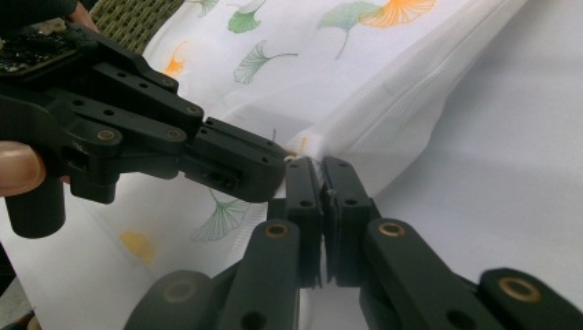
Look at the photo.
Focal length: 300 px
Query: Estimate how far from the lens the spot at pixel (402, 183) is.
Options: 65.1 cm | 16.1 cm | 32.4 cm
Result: 16.1 cm
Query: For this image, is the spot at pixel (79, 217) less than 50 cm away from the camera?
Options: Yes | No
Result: Yes
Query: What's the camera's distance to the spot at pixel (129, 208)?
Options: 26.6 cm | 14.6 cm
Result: 26.6 cm
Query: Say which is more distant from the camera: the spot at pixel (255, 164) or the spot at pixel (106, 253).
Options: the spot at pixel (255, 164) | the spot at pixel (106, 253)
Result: the spot at pixel (106, 253)
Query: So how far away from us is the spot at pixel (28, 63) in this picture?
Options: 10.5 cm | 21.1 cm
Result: 10.5 cm
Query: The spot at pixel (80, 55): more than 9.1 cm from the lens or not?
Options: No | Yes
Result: Yes
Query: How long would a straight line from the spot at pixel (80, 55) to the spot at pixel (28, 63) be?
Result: 1.8 cm
